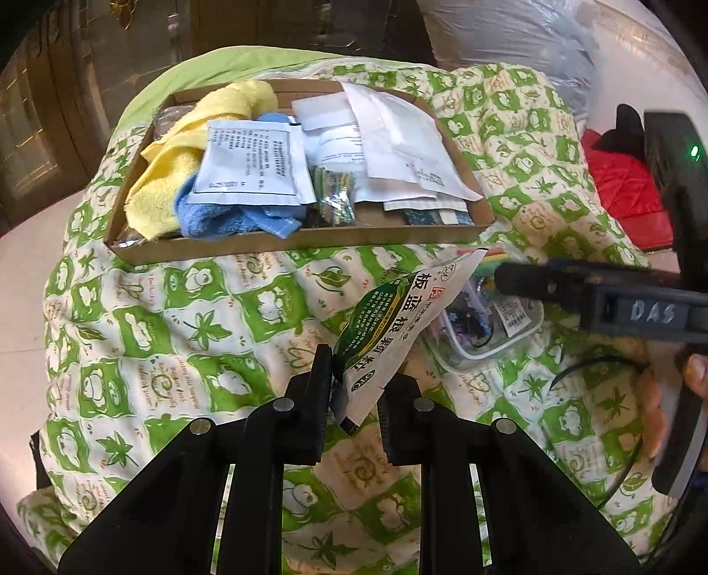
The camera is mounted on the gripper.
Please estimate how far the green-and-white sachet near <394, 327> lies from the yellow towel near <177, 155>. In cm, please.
17 centimetres
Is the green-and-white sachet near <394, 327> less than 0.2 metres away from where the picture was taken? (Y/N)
Y
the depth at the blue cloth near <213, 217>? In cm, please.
12 centimetres
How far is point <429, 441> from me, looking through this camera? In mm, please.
64 millimetres
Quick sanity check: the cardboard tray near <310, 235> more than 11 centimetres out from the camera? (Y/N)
Y
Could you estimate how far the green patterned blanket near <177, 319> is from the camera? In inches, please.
6 inches
